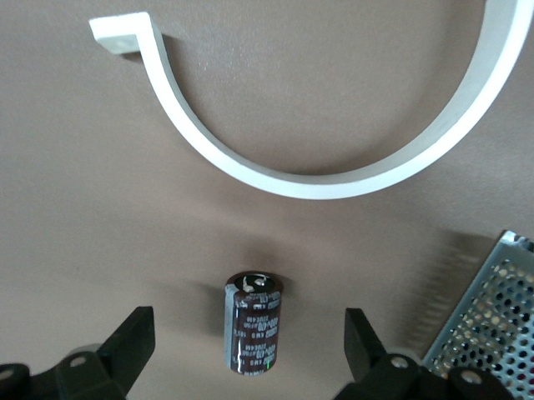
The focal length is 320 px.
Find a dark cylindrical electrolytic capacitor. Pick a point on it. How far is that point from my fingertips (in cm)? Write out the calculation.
Where the fingertips would meet: at (249, 325), depth ≈ 16.4 cm
Dark cylindrical electrolytic capacitor: at (253, 292), depth ≈ 16.5 cm
Forward = object depth − fingertip depth = 16.5 − 16.4 = 0.1 cm
Right of the fingertips ≈ 0.2 cm
Down from the fingertips ≈ -1.7 cm
Distance = √(forward² + right² + down²) = √(0.1² + 0.2² + (-1.7)²) = 1.7 cm
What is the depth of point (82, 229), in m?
0.181
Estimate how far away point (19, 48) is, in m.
0.160
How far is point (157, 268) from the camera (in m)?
0.186
